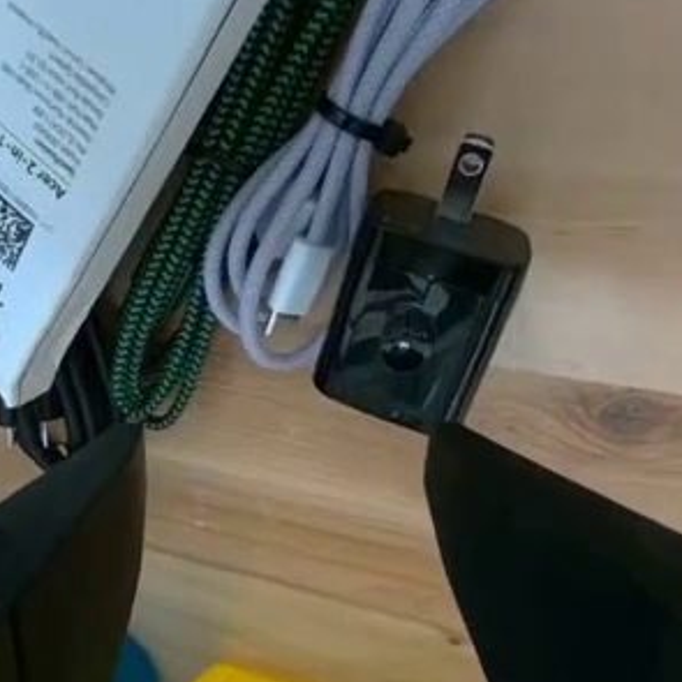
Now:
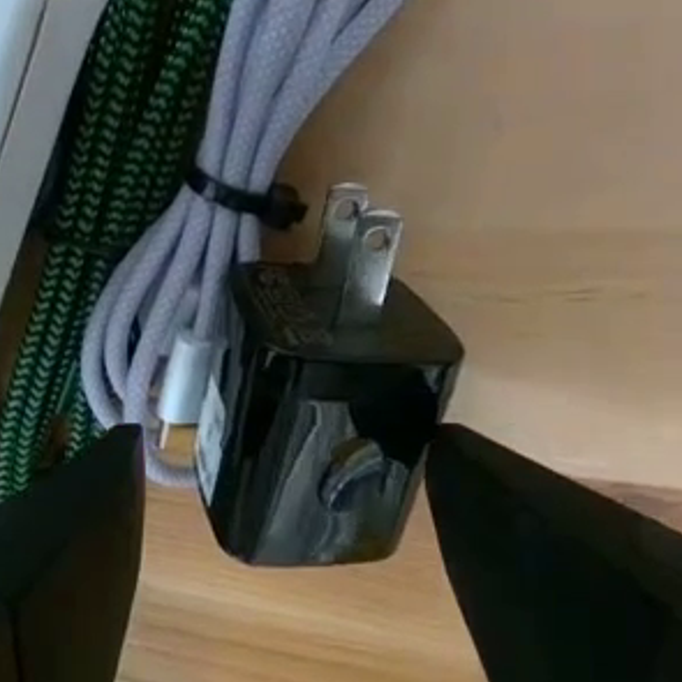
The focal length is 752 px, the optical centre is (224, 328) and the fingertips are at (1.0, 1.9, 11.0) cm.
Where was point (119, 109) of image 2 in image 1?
[267, 52]
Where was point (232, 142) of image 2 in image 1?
[362, 80]
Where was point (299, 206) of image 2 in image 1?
[406, 140]
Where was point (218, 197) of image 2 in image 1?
[344, 124]
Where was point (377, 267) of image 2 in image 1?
[466, 190]
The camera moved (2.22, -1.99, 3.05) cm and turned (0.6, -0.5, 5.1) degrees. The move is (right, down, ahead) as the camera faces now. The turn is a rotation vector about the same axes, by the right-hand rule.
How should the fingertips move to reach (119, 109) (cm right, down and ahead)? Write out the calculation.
Match in image 1: (267, 52)
Lens distortion: small
With the camera's turn undone = (267, 52) rotated by (-0.6, 0.5, -5.1) degrees = (249, 58)
Shift in x = 249 − 119 = 130 px
Pixels from centre = 249 − 224 = 25 px
Depth = (focal length × move right − pixels from centre × move ahead) / shift = (752 × 2.22 − 25 × 3.05) / 130 = (1669.44 − 76.25) / 130 = 1593.19 / 130 = 12.3 cm
Right of the camera = (x − centre x) × depth / focal length = (119 − 224) × 12.3 / 752 = -1.7 cm
Down from the camera = (y − centre y) × depth / focal length = (109 − 328) × 12.3 / 752 = -3.6 cm
Offset = (right, down, depth) − fingertips = (-1.7, -3.6, 12.3) − (1.0, 1.9, 11.0) = (-2.7, -5.5, 1.3) cm
Would the fingertips close on that exact spot? no
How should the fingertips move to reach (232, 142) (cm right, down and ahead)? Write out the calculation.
Match in image 1: (362, 80)
Lens distortion: small
With the camera's turn undone = (362, 80) rotated by (-0.6, 0.5, -5.1) degrees = (346, 77)
Shift in x = 346 − 232 = 114 px
Pixels from centre = 346 − 224 = 122 px
Depth = (focal length × move right − pixels from centre × move ahead) / shift = (752 × 2.22 − 122 × 3.05) / 114 = (1669.44 − 372.1) / 114 = 1297.34 / 114 = 11.4 cm
Right of the camera = (x − centre x) × depth / focal length = (232 − 224) × 11.4 / 752 = 0.1 cm
Down from the camera = (y − centre y) × depth / focal length = (142 − 328) × 11.4 / 752 = -2.8 cm
Offset = (right, down, depth) − fingertips = (0.1, -2.8, 11.4) − (1.0, 1.9, 11.0) = (-0.9, -4.7, 0.4) cm
Would the fingertips close on that exact spot? no
